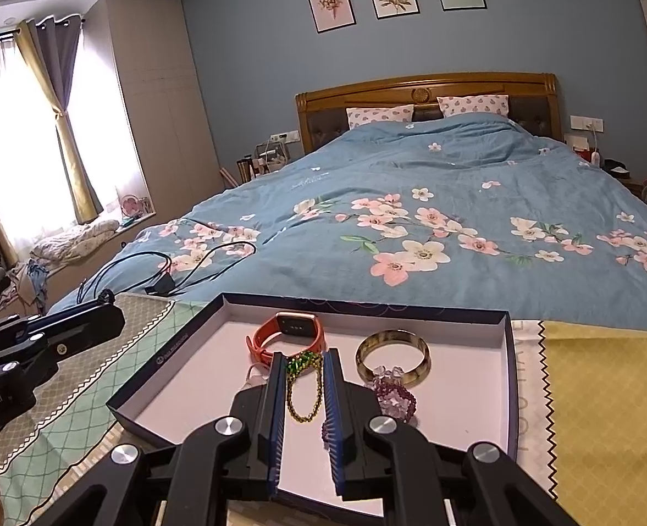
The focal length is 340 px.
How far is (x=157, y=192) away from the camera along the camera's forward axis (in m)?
2.317

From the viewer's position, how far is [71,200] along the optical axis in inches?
78.87

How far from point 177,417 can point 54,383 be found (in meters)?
0.207

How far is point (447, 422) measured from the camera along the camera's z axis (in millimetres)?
204

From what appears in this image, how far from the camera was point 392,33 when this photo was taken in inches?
71.85

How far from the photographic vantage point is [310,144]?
7.677 ft

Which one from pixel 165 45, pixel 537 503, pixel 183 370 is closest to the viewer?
pixel 537 503

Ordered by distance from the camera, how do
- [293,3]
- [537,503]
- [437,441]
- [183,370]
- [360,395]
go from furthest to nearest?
[293,3] > [183,370] > [437,441] > [360,395] > [537,503]

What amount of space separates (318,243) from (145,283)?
17.46 inches

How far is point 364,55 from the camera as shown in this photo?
1978 mm

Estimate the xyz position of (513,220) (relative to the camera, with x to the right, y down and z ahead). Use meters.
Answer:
(0.464, -0.107, 0.729)

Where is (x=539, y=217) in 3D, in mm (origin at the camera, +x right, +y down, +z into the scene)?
(547, -121, 723)

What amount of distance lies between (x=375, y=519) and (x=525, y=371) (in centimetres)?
17.1

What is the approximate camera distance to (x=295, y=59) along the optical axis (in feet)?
7.115

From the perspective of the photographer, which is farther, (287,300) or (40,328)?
(287,300)

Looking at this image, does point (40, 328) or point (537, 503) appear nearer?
point (537, 503)

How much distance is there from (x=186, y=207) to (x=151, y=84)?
1078mm

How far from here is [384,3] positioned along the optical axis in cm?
173.1

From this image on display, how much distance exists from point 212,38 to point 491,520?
3.147 m

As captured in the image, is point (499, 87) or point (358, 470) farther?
point (499, 87)

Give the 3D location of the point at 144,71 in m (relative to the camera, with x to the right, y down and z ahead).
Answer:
(-1.350, -1.519, 2.046)

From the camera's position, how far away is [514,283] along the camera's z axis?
1.497 feet

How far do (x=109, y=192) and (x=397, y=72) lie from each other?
2.307 metres
